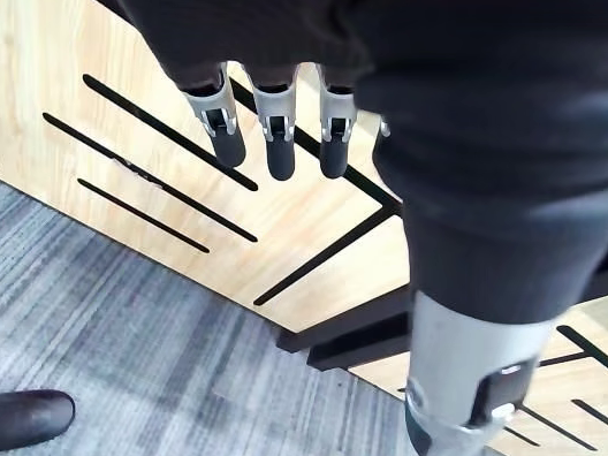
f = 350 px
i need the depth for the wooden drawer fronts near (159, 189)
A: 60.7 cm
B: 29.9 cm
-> A: 60.7 cm
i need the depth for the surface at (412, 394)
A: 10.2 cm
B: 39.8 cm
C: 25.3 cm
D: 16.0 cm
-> A: 10.2 cm
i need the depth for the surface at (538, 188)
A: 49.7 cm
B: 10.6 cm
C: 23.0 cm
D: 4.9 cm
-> D: 4.9 cm
